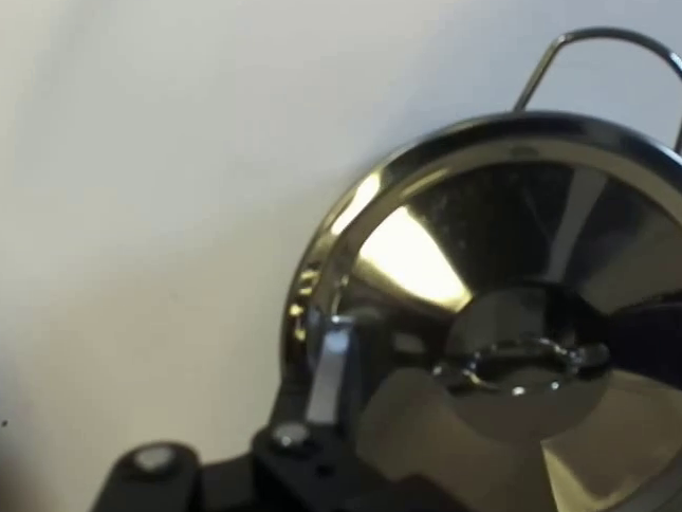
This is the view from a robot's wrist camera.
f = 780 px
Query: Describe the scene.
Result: A shiny, round metal lid with a small handle in its middle fills much of the right side, with a wire loop handle sticking out near the top right. Dark gripper parts reach in from the bottom edge. The surface around them is plain and whitish.
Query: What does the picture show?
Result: It shows a shiny metal lid on a pale surface, with part of a black gripper beside it.
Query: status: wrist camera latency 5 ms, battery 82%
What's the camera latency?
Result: The wrist camera latency is 5 ms.
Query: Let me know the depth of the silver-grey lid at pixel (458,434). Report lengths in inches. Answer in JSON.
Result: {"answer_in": 7.0}
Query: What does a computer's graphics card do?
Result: It processes and renders images so they can be shown on a screen.
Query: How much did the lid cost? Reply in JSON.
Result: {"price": null, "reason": "can't tell from the photo"}
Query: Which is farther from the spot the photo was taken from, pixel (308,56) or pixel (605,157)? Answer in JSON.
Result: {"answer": "pixel (308,56)"}
